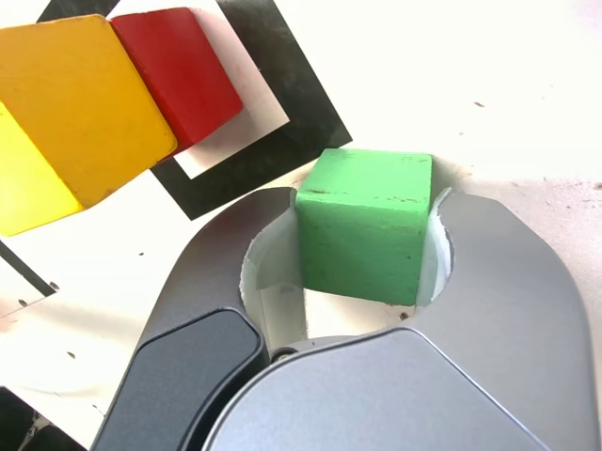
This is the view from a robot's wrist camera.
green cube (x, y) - (365, 226)
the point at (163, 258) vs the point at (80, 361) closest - The point at (163, 258)
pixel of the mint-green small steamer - Not in this picture
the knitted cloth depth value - Not found
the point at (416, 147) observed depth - 13.5 cm
